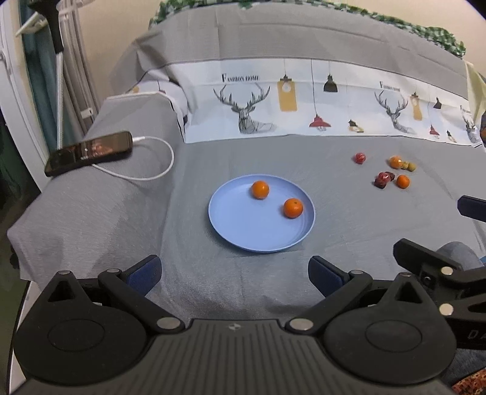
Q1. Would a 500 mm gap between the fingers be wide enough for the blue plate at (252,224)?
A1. Yes.

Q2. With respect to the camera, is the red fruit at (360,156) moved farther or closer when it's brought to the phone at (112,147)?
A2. Closer.

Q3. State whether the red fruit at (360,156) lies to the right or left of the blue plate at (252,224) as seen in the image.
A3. Right.

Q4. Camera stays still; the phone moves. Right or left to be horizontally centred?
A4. Right.

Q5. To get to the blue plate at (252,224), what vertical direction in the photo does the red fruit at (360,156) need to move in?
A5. Down.

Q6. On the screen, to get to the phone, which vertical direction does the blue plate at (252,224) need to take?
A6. Up.

